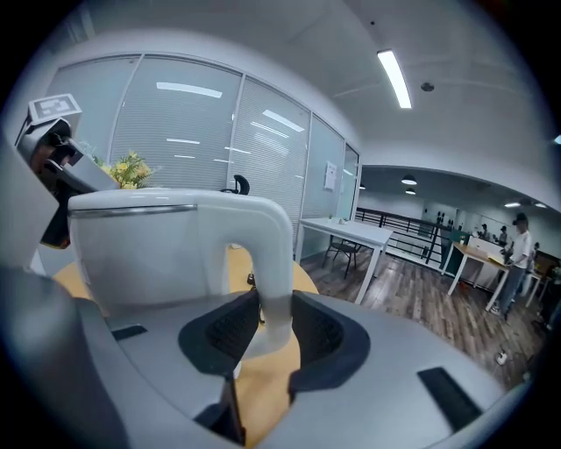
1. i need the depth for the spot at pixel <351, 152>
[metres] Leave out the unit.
2.53
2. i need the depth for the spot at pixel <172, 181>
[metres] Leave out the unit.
0.90
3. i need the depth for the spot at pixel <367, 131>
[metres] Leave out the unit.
2.55
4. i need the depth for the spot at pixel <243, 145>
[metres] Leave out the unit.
1.18
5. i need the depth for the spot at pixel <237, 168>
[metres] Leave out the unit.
1.22
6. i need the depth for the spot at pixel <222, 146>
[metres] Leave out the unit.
1.07
